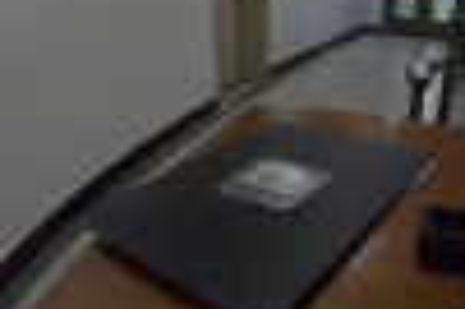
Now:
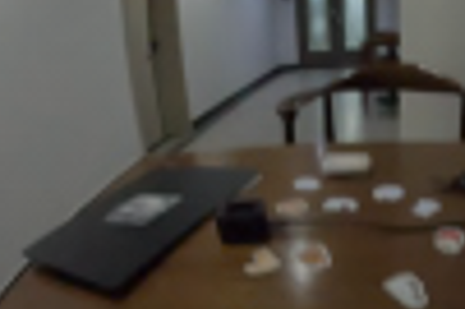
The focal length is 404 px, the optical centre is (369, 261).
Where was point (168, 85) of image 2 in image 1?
[249, 28]
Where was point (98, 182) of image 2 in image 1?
[165, 118]
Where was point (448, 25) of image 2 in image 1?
out of view
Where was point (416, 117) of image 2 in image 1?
out of view
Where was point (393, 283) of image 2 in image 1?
out of view
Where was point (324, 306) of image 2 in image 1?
out of view
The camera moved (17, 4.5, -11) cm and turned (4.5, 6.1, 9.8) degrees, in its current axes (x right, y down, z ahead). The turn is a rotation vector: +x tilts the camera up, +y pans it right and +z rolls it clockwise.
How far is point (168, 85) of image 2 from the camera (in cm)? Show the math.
Match in image 1: (249, 28)
Lens distortion: too large to triangulate
Depth by eye ≈ 318.4 cm
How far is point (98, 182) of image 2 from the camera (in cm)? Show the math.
Match in image 1: (165, 118)
Lens distortion: too large to triangulate
Depth by eye ≈ 220.5 cm
